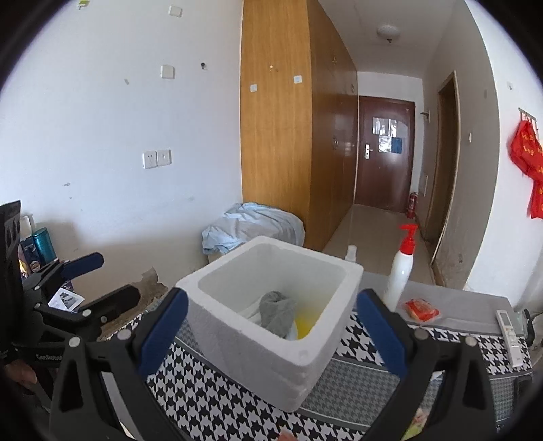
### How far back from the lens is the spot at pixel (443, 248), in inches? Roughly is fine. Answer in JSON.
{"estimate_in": 59}

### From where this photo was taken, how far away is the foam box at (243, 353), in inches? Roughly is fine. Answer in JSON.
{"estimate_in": 7}

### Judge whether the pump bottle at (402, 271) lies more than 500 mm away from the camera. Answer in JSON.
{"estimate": false}

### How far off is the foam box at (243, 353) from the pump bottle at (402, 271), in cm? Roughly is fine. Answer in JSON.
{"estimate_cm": 29}

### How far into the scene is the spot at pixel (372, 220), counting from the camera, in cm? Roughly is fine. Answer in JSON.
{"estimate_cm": 290}

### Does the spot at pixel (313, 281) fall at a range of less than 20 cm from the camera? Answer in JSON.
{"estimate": false}

